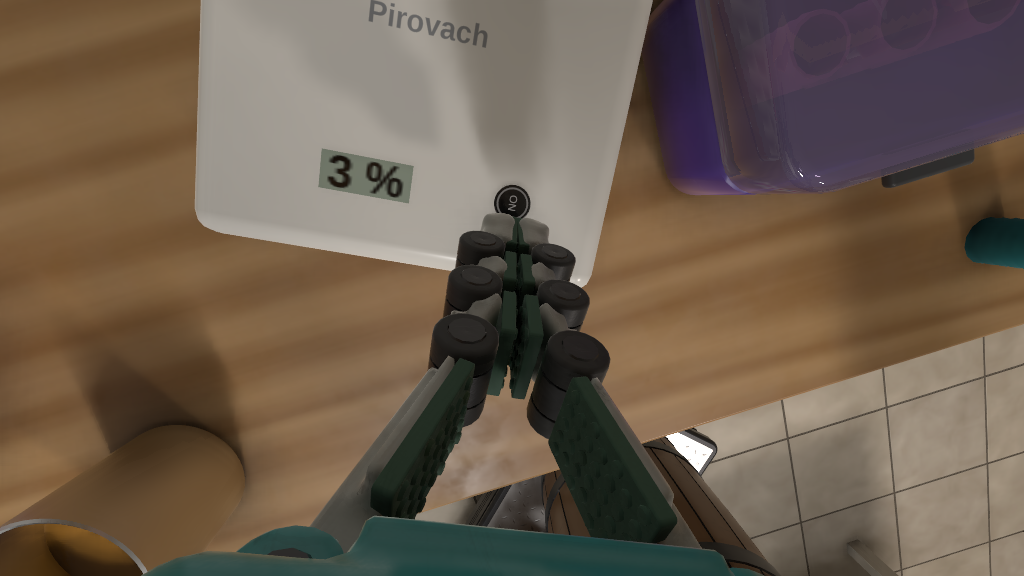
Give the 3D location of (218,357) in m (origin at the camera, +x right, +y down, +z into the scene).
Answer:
(-0.218, 0.052, 0.309)

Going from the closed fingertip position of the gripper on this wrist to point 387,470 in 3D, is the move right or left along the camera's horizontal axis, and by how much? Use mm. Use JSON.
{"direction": "left", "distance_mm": 18}

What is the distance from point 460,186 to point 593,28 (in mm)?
94

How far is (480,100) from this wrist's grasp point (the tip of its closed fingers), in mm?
90

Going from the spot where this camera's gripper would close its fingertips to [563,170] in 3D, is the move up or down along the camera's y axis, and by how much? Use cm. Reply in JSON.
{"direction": "up", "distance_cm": 4.8}

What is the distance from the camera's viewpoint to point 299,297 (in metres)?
0.304

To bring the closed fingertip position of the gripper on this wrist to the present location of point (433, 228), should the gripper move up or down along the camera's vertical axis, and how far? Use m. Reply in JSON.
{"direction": "up", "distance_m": 0.020}

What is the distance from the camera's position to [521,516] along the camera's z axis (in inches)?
43.59

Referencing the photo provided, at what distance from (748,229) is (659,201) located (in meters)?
0.075

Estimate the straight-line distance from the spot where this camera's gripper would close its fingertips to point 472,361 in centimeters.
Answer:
6.8

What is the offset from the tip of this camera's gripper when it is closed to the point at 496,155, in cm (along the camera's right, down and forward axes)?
(-0.7, -5.4, 4.9)

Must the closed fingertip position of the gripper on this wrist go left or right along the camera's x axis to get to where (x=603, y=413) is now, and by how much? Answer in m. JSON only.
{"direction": "right", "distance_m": 0.018}

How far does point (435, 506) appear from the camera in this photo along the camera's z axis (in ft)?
1.149

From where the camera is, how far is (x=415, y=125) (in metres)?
0.193

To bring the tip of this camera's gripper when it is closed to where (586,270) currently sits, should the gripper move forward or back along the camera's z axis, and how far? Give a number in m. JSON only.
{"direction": "forward", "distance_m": 0.066}

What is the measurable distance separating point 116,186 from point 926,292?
61.6cm

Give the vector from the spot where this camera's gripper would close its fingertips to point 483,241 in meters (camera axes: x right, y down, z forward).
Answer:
(-0.009, -0.005, -0.019)

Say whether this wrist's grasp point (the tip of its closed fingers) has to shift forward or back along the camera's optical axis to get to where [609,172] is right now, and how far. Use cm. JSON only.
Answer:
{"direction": "forward", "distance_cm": 5.7}

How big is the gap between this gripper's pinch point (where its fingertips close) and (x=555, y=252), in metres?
0.020

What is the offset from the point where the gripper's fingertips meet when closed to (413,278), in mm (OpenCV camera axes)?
(-73, 2, 158)
